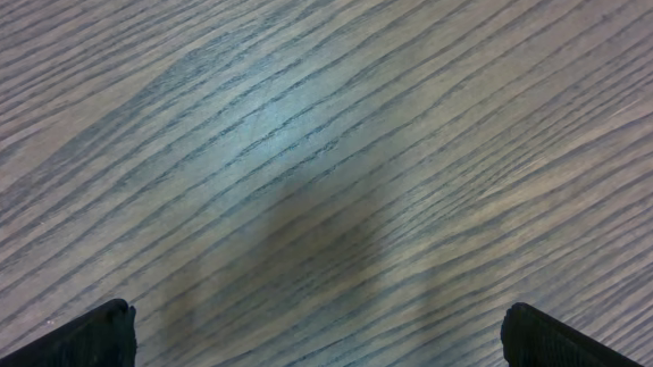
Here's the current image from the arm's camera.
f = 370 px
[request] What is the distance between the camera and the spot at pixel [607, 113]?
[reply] 176 mm
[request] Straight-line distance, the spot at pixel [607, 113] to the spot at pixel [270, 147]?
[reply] 161 mm
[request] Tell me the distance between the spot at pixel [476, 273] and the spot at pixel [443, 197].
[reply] 38 mm
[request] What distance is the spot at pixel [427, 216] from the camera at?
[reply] 168 mm
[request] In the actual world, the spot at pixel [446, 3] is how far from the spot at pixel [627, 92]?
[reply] 99 mm
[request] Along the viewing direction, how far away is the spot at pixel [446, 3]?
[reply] 171 mm
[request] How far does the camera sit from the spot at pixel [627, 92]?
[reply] 177 mm
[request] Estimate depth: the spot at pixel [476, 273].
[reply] 169 mm
